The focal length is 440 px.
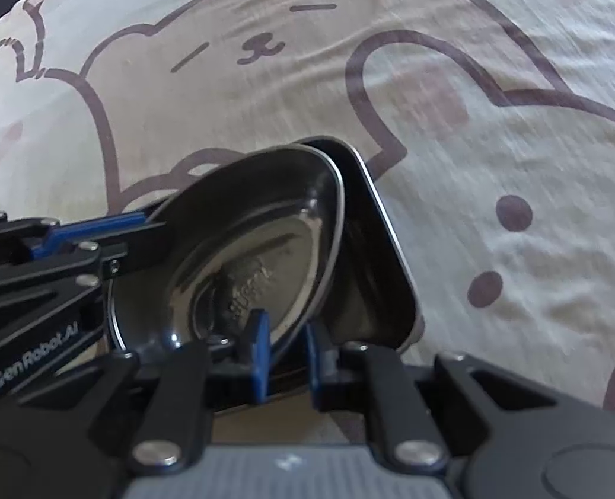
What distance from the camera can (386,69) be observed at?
10.62 inches

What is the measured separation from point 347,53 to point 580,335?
229 millimetres

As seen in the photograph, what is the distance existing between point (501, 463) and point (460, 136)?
21.9cm

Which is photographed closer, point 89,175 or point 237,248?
point 237,248

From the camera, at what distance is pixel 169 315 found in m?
0.174

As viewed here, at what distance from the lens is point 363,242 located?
17.1cm

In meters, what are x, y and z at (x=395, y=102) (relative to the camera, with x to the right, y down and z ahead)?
(0.055, -0.090, 0.258)

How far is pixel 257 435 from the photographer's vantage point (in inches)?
8.27

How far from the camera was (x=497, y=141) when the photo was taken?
0.235 meters

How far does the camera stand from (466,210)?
0.743ft

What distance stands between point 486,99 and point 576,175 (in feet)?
0.239

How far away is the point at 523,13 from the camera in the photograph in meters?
0.262

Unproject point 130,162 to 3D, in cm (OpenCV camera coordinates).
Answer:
(-12.6, -6.1, 29.1)

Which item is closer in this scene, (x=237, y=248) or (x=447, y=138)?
(x=237, y=248)

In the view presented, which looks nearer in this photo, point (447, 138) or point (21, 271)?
point (21, 271)

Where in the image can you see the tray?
(383, 249)

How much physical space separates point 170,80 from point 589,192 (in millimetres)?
301

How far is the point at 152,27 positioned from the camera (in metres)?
0.345
